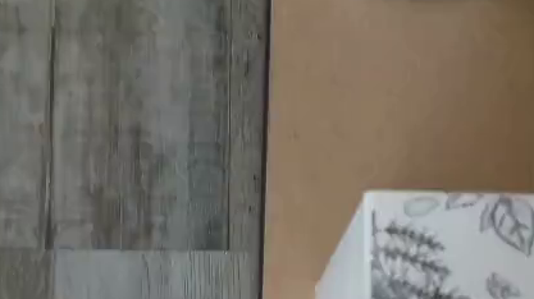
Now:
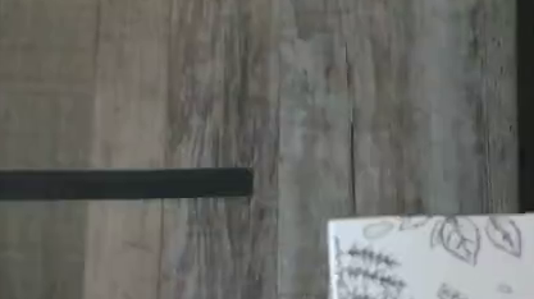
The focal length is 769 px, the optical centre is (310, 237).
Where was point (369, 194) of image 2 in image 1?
[72, 118]
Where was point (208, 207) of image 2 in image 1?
out of view
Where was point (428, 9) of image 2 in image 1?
out of view
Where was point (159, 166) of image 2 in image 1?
out of view
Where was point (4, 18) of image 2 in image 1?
out of view
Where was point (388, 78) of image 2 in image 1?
out of view
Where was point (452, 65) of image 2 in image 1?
out of view
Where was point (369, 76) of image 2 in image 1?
out of view
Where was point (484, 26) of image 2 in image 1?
out of view
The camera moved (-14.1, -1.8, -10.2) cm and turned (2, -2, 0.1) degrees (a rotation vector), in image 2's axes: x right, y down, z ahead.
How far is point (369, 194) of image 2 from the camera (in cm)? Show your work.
Match in image 1: (72, 118)
Lens distortion: small
Without the rotation = (72, 118) rotated by (-2, 2, -0.1) degrees = (102, 147)
Parallax in x = 102 - 369 = -267 px
Pixels from centre = 102 - 310 = -208 px
Depth = (focal length · move right - pixels from centre · move ahead) / parallax = (769 · (-14.1) - (-208) · (-10.2)) / (-267) = (-10842.9 - 2121.6) / (-267) = -12964.5 / (-267) = 48.6 cm
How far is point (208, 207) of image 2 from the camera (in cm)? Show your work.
Match in image 1: out of view, so can't triangulate
Depth ≈ 48.3 cm
